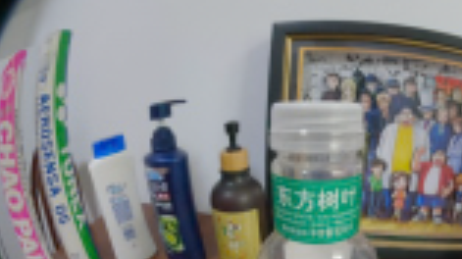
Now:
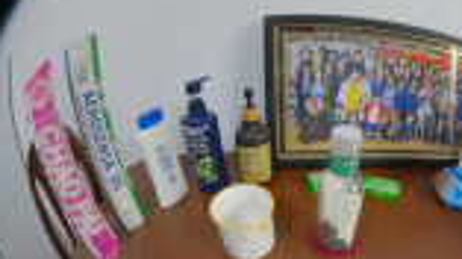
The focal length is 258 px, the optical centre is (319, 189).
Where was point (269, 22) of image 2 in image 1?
[279, 31]
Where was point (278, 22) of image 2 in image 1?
[292, 32]
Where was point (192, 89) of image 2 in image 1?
[158, 113]
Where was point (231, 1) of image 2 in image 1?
[241, 14]
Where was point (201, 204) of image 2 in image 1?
out of view
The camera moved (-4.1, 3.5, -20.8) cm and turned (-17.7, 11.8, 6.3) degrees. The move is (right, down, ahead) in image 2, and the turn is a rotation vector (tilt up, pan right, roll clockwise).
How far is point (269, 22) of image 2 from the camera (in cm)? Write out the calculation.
Match in image 1: (279, 31)
Lens distortion: too large to triangulate
Depth by eye ≈ 41.3 cm
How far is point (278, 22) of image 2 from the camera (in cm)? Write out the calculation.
Match in image 1: (292, 32)
Lens distortion: too large to triangulate
Depth by eye ≈ 41.7 cm
